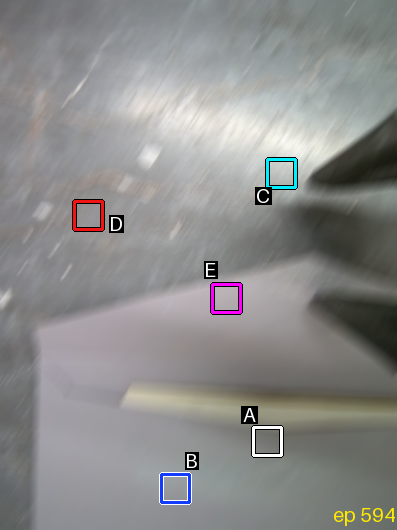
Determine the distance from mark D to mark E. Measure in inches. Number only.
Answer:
2.9
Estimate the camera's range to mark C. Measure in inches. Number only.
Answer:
4.3
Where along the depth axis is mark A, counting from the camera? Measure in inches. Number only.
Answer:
4.9
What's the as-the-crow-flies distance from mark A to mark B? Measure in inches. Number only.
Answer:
1.9
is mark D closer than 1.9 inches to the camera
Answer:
No.
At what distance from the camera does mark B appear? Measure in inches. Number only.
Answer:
5.0
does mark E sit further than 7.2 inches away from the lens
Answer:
No.
